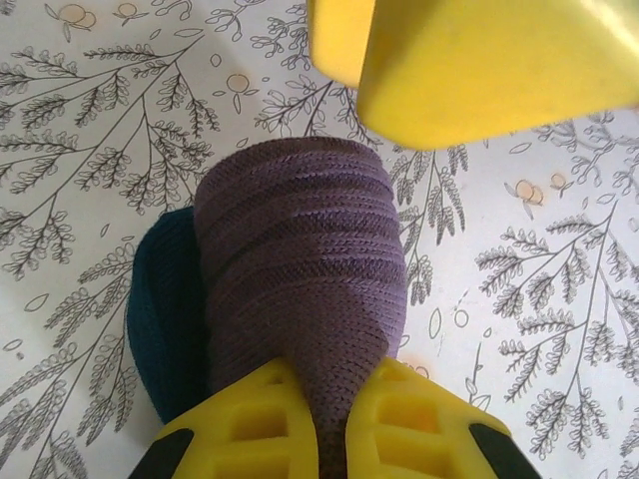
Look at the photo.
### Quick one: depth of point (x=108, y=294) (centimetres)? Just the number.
12.5

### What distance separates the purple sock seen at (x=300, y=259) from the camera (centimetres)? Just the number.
8.5

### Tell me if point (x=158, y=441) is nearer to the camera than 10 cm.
yes

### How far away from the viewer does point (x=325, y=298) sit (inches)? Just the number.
3.2

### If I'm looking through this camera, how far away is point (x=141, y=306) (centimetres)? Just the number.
10.6

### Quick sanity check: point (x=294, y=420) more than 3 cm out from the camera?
yes

